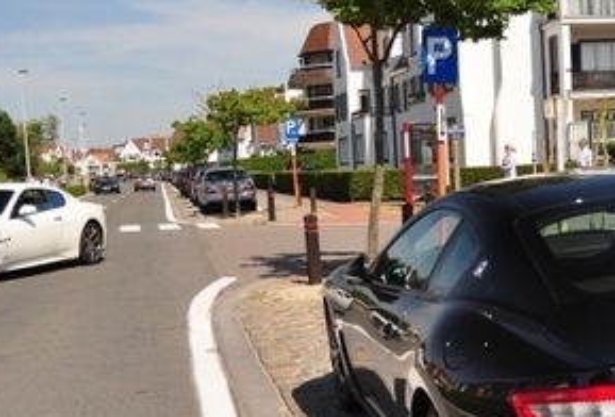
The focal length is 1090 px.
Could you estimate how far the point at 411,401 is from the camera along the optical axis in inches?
166

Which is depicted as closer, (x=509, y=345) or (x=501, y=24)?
(x=509, y=345)

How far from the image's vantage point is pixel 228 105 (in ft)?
157

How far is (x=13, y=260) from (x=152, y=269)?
2109 mm

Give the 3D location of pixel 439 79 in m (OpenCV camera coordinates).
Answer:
(1.51, -1.47, 12.46)

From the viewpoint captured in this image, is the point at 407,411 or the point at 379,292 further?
the point at 379,292

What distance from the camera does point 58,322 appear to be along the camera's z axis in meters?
11.6

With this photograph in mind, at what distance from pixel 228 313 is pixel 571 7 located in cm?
3899

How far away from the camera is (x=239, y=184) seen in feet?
118

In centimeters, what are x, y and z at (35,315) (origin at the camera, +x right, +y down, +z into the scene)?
(-298, 119, 1226)

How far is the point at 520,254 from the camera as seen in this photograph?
3915mm

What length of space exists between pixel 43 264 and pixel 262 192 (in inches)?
1812

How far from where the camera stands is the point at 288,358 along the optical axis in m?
8.93

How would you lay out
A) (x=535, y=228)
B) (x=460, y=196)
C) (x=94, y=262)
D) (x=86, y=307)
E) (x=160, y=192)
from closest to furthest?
(x=535, y=228) → (x=460, y=196) → (x=86, y=307) → (x=94, y=262) → (x=160, y=192)

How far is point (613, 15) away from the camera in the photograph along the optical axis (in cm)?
4753

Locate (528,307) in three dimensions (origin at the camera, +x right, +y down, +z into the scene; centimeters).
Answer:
(74, 33, 357)

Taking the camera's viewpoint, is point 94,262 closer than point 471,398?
No

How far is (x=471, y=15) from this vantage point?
1280cm

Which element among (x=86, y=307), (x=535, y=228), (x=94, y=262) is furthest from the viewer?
(x=94, y=262)

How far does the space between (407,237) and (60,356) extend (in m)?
4.97

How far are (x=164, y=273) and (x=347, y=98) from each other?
60717 millimetres

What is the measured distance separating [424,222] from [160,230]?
2325cm

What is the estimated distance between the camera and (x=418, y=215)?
541 centimetres
